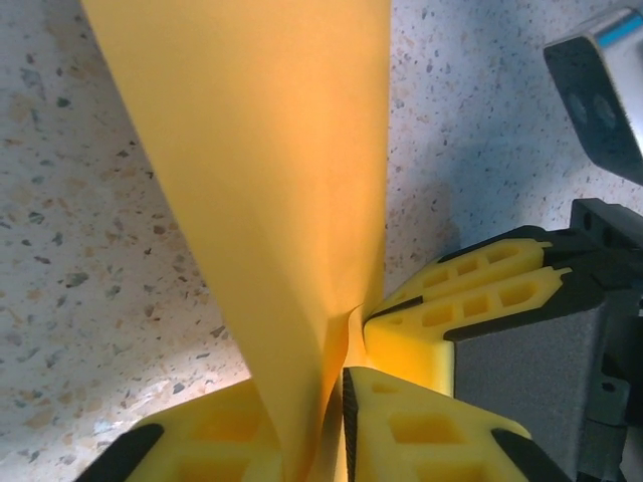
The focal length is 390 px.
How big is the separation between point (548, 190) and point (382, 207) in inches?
4.49

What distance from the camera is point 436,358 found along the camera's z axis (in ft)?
0.348

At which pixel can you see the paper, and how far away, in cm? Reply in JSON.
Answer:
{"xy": [271, 180], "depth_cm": 9.4}

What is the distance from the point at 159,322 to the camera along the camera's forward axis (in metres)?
0.099

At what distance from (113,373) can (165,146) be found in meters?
0.058

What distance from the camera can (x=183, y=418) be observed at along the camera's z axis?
0.064 meters

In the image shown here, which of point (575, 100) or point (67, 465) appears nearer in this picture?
point (67, 465)

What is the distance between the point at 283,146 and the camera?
95 millimetres

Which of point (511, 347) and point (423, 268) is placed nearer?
point (511, 347)

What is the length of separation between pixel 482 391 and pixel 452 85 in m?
0.104

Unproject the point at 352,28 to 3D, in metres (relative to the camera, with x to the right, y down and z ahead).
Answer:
(0.008, -0.056, 0.102)

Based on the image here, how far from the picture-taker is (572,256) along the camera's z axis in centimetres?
11.8

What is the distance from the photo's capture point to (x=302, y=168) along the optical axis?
101 millimetres

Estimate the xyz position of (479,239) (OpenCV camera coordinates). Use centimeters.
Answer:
(6.9, 0.0, 17.1)

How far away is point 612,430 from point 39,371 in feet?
0.479

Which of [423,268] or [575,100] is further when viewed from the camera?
[423,268]

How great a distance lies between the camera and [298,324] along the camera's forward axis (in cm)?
10.2

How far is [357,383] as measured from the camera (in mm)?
78
